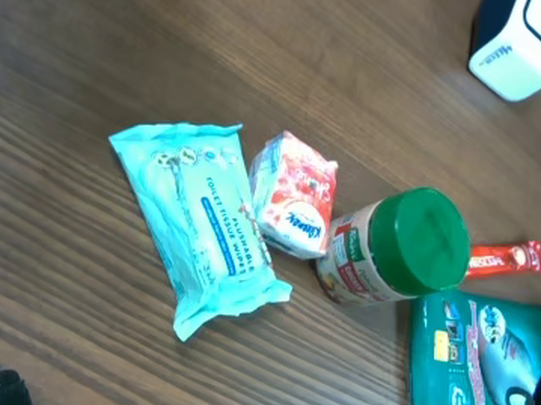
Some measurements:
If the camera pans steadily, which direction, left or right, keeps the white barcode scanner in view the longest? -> right
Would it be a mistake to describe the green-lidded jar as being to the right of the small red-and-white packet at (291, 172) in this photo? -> no
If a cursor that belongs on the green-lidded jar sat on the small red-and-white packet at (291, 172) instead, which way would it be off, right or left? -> left
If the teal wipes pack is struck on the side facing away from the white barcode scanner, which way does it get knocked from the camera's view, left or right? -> right
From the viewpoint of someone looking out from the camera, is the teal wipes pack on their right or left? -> left
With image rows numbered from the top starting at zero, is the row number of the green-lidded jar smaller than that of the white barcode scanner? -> no
